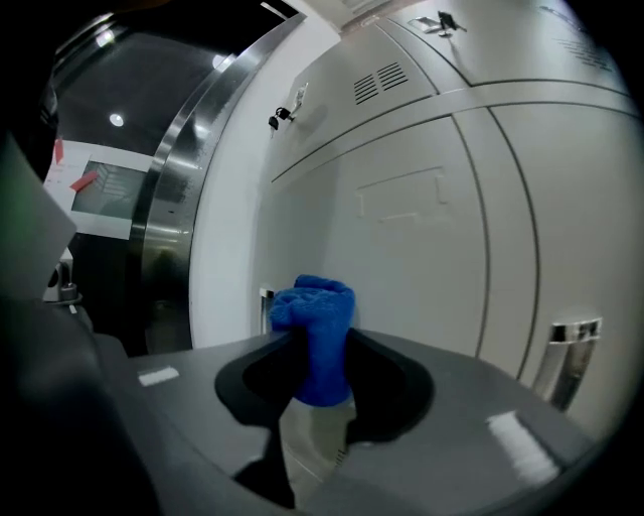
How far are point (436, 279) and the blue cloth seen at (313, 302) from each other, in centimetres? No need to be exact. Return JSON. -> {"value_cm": 8}
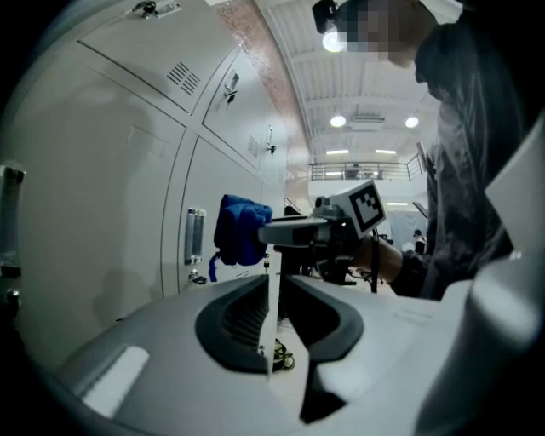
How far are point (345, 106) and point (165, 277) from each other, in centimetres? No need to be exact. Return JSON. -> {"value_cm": 511}
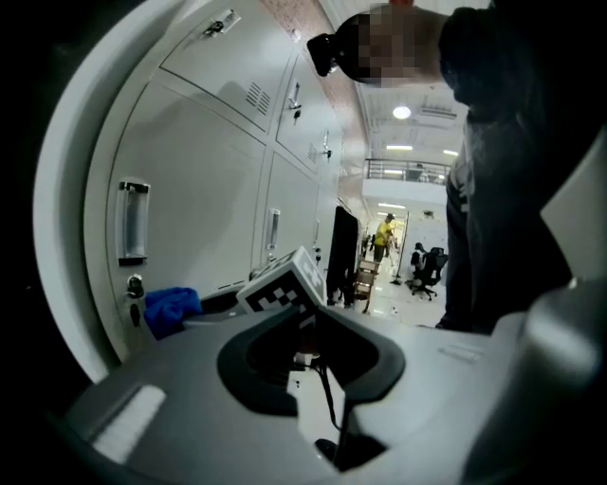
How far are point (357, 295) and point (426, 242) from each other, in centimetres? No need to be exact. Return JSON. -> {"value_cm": 284}
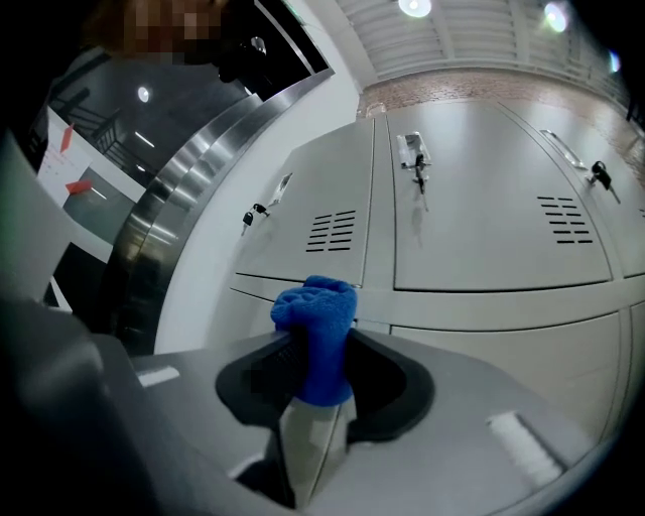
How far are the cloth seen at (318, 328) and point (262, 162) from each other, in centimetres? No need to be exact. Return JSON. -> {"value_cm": 51}
